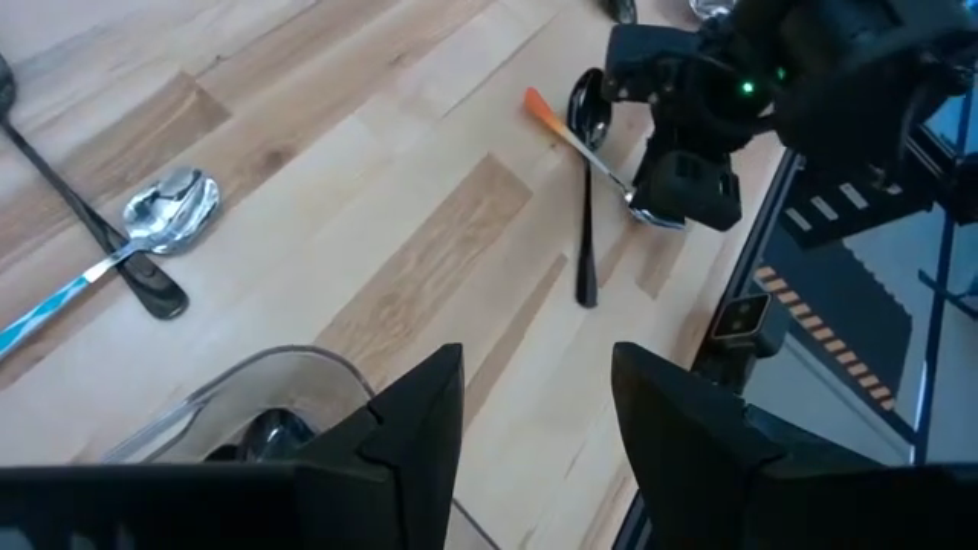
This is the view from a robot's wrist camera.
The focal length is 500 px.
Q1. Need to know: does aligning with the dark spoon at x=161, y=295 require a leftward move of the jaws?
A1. yes

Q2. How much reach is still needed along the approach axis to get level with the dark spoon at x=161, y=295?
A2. about 0.148 meters

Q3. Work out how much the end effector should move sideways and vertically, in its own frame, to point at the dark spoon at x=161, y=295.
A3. left: 0.190 meters / down: 0.043 meters

